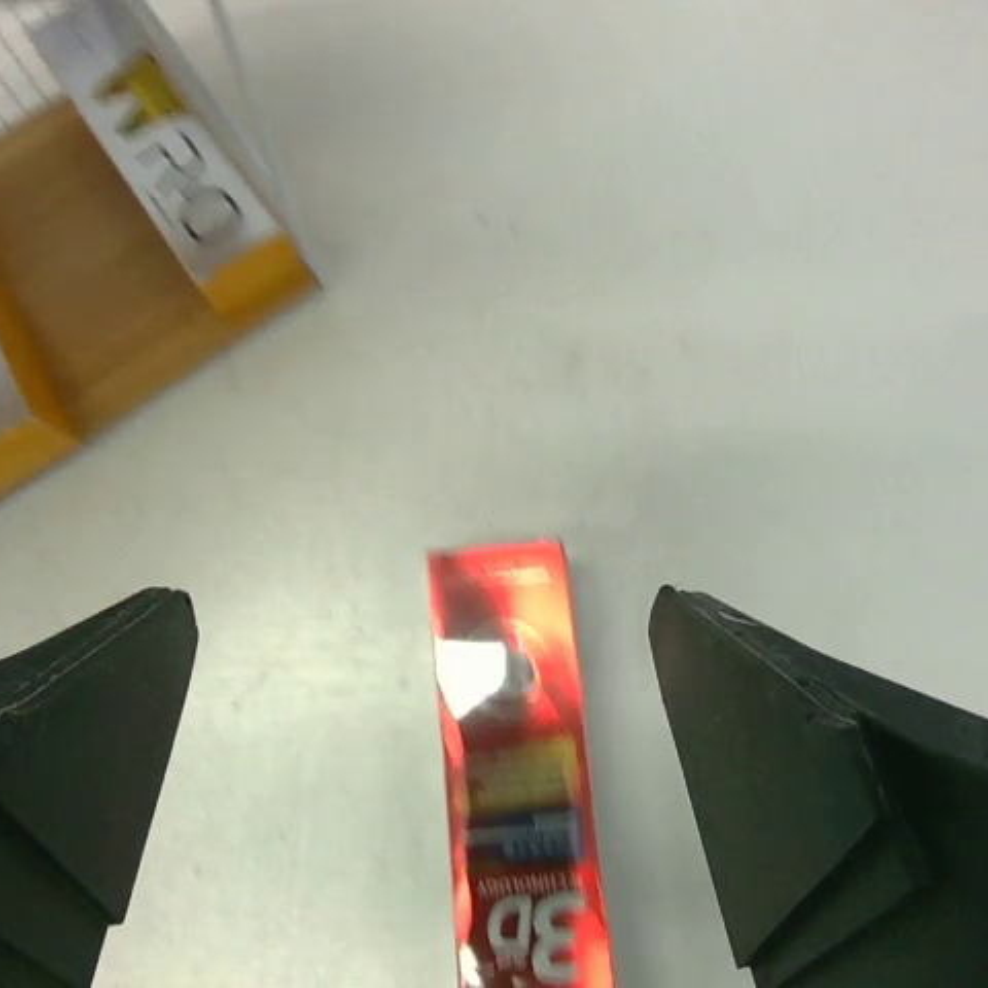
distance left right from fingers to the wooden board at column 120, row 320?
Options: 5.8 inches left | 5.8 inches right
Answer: 5.8 inches left
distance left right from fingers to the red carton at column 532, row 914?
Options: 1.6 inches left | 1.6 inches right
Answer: 1.6 inches right
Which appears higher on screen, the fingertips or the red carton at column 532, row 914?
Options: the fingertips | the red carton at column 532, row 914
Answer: the fingertips
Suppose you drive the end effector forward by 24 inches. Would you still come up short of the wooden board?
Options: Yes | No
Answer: No
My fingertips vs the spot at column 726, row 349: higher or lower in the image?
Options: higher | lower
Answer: lower
